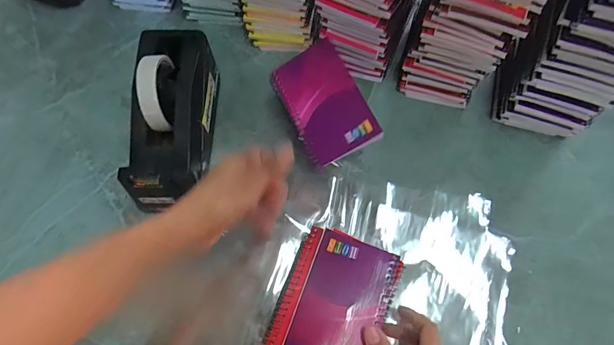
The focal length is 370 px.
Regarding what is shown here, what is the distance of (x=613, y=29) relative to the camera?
331 millimetres

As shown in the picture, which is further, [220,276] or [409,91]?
[409,91]

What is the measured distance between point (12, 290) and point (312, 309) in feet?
0.761

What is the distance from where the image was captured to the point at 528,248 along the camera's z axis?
0.414 meters

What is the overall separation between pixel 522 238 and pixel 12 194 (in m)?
0.618

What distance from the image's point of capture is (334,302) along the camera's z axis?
0.355m

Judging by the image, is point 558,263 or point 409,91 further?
point 409,91

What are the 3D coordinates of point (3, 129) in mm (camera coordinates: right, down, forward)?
(-403, -57, 490)

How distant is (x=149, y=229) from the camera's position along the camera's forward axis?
0.891 ft

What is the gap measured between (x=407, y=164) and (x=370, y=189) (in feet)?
0.201

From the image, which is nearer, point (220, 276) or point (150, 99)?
point (150, 99)

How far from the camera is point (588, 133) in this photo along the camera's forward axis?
0.492 meters

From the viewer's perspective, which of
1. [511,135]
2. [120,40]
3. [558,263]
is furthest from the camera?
[120,40]

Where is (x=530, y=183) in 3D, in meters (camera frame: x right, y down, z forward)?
(0.275, 0.014, 0.453)

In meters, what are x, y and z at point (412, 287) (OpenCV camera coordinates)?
(0.117, 0.127, 0.406)

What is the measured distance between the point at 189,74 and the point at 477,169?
0.365 m

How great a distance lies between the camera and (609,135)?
490mm

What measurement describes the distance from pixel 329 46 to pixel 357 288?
26.0cm

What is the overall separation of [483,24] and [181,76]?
0.334 metres

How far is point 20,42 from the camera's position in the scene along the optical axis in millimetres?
551

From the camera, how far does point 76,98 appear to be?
51.1cm

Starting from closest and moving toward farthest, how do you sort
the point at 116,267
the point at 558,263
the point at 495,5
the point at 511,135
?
the point at 116,267, the point at 495,5, the point at 558,263, the point at 511,135

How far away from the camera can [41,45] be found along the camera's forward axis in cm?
55.0
